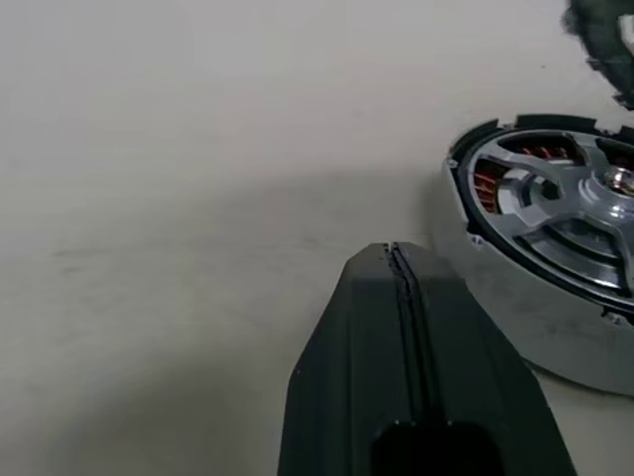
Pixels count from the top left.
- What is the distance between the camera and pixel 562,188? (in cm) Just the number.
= 13.5
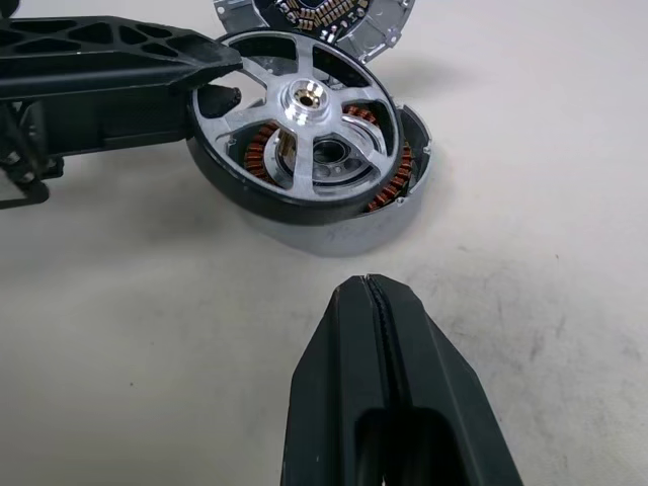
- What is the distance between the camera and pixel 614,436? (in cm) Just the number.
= 13.7
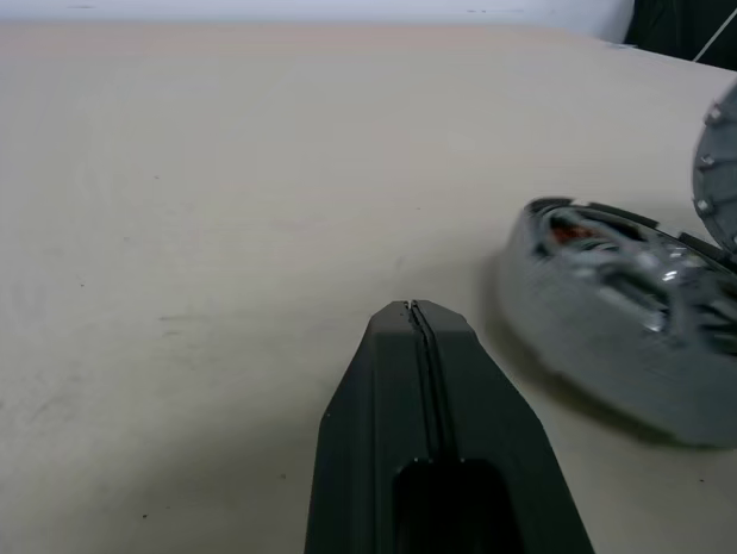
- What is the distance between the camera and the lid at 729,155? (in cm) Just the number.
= 14.5
